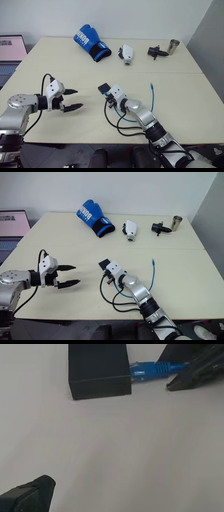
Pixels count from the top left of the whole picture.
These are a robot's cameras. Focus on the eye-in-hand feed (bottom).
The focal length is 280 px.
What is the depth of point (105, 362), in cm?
20.4
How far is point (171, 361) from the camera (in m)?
0.208
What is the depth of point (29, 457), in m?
0.184
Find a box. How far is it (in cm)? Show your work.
Position in the image: (99, 362)
Opposite edges: (68, 366), (128, 360)
Size in the image = sqrt((128 - 68)^2 + (366 - 360)^2) = 60 px
Physical size ≈ 4.4 cm
Depth = focal length * physical size / size in the image = 280 * 4.4 / 60 = 20.5 cm
